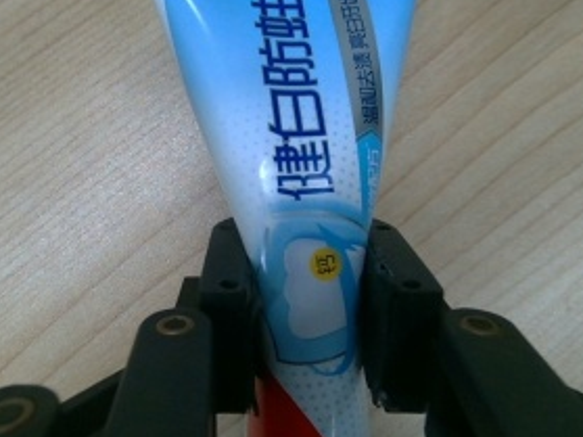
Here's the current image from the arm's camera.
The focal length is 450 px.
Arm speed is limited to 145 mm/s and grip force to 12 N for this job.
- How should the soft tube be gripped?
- Gently, without squeezing it hard.
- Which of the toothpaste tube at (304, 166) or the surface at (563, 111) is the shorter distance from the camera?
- The toothpaste tube at (304, 166).
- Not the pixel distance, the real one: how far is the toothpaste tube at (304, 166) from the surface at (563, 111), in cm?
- 8 cm.
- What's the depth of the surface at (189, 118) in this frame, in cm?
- 12 cm.
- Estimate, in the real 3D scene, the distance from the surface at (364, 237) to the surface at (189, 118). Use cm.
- 6 cm.
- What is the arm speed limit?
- The arm speed limit is 145 mm/s.
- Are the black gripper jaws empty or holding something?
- The black gripper jaws are holding a tube between them.
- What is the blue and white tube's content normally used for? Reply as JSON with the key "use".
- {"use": "cleaning teeth"}
